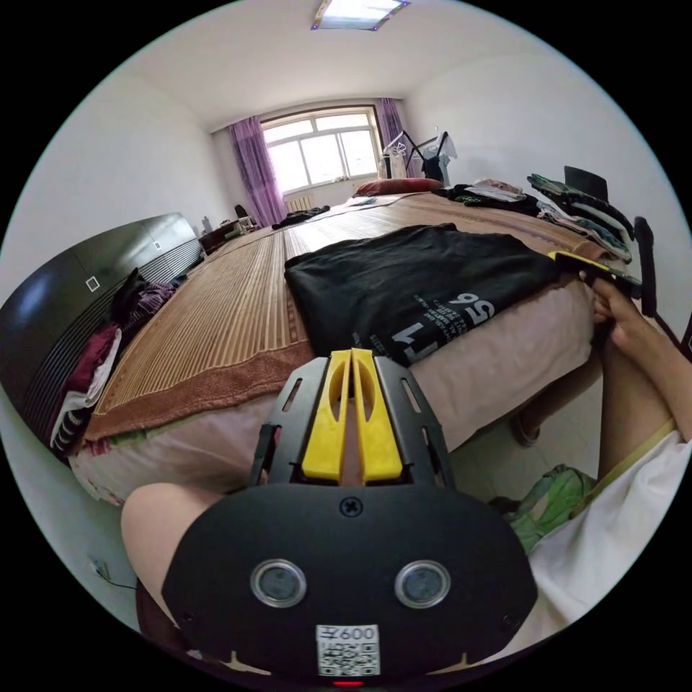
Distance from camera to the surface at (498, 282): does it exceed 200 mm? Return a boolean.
True
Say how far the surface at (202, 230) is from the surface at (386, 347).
5498 mm.
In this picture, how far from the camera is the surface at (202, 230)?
3492 mm.
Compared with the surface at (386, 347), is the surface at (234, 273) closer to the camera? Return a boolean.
False
